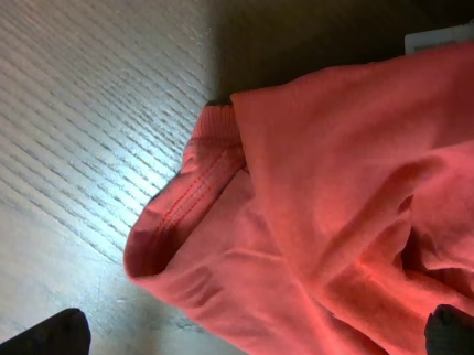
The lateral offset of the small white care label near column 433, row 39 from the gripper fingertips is 72 mm to the right.
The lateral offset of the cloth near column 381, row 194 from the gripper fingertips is 47 mm to the right.
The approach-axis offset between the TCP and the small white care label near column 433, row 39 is 89 mm.
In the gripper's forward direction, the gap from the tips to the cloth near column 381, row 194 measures 50 mm.
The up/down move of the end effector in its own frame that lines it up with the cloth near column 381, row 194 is 15 mm up.
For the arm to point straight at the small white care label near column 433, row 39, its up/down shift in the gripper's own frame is 67 mm up.
